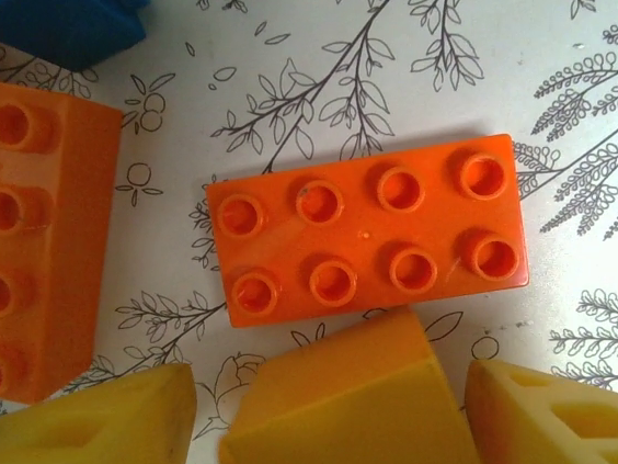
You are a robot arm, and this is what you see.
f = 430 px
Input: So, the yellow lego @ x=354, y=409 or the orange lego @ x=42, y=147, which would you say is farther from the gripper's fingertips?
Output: The orange lego.
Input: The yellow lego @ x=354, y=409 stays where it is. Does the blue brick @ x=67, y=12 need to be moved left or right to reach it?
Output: Right.
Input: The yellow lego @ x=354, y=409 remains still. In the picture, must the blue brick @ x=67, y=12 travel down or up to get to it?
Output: Down.
